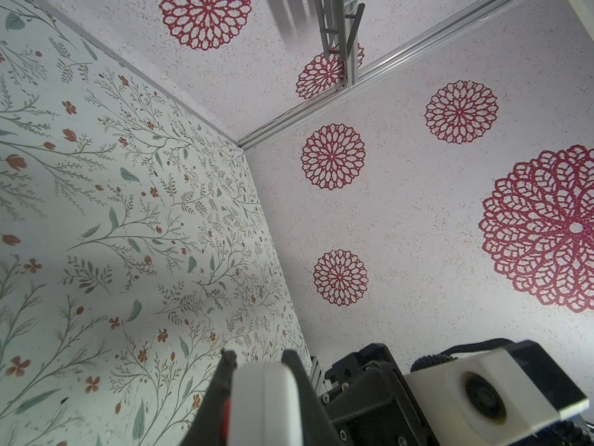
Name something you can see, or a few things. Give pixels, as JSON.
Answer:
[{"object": "remote control", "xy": [266, 401]}]

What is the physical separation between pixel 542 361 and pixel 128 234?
381 millimetres

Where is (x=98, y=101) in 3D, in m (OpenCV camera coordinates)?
(-0.285, -0.163, 0.319)

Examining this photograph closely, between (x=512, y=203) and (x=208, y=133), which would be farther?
(x=512, y=203)

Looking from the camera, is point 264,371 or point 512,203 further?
point 512,203

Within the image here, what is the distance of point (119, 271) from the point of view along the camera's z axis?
0.27 metres

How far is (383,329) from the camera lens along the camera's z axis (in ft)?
2.68

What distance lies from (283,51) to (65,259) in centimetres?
61.3

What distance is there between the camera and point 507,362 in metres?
0.14

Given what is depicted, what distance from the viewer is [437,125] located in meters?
0.79

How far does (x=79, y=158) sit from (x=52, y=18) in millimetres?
201

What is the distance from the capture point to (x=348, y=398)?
6.84 inches

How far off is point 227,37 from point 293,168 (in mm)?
436

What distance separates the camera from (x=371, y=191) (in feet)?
2.72

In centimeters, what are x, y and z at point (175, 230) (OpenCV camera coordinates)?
(-20.2, 1.1, 38.6)

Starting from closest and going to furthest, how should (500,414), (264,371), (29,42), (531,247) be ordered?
(264,371) → (500,414) → (29,42) → (531,247)

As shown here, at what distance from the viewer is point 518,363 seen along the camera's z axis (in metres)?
0.15

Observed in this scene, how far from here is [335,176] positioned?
0.85 m
